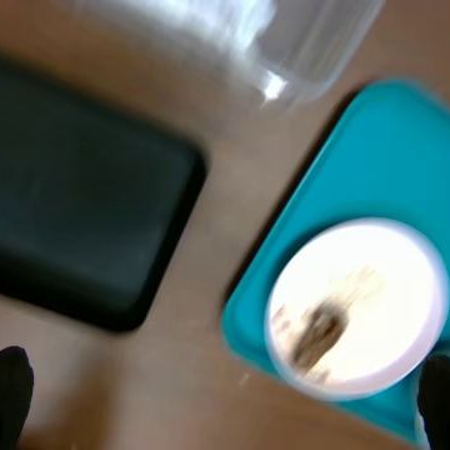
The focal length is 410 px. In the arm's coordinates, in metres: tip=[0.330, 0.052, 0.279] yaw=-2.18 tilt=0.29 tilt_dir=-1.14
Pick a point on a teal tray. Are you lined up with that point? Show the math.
Teal tray: pixel (410, 168)
Spot straight below the gripper: (180, 200)
Gap right in the image ≈ 0.225 m
Gap up in the image ≈ 0.029 m
Image right, in the arm's axes = (cos(yaw), sin(yaw)) = (cos(-2.18), sin(-2.18)) = (-0.572, -0.820)
Image up, in the arm's axes = (-sin(yaw), cos(yaw)) = (0.820, -0.572)
Move = gap right * image right + gap up * image up = 0.225 * (-0.572, -0.820) + 0.029 * (0.820, -0.572) = (-0.105, -0.201) m
Target = tip + move = (0.330, 0.052) + (-0.105, -0.201) = (0.225, -0.149) m
Distance to move = sqrt((-0.105)^2 + (-0.201)^2) = 0.227 m
Lined up (within 0.02 m)? 0.227 >= 0.02, so no
